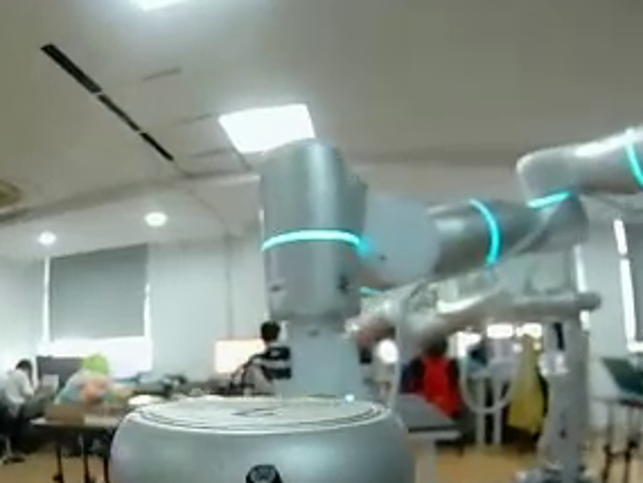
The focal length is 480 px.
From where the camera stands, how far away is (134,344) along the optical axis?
496.9 centimetres

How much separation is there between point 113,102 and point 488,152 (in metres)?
2.964

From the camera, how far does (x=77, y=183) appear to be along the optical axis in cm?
392.1

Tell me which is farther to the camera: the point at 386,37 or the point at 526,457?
the point at 526,457

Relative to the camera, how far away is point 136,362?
193.77 inches

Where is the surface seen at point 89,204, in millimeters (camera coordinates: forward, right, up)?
(4155, -2159, 437)

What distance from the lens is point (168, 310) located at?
509.6 centimetres

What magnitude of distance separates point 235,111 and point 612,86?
2.581 meters

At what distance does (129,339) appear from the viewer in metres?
4.979

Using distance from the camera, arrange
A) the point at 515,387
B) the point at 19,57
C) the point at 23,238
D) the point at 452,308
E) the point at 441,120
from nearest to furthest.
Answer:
the point at 452,308 < the point at 19,57 < the point at 441,120 < the point at 515,387 < the point at 23,238

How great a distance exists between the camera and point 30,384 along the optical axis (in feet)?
14.833

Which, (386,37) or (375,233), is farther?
(386,37)

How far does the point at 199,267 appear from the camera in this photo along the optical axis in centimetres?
523.1

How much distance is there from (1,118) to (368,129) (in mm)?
2604

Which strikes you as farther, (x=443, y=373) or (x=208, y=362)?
(x=208, y=362)

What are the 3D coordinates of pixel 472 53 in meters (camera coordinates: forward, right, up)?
(2.587, 0.889, 1.148)

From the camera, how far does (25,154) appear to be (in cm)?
317.4

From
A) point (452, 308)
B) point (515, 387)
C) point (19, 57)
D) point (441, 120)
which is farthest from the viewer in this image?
point (515, 387)

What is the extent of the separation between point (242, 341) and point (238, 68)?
121.43 inches

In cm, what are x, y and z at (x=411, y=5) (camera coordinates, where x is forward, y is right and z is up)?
(220.8, 47.0, 122.4)

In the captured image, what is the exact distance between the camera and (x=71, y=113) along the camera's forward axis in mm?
2811

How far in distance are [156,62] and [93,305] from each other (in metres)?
3.558

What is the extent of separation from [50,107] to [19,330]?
3.703 metres
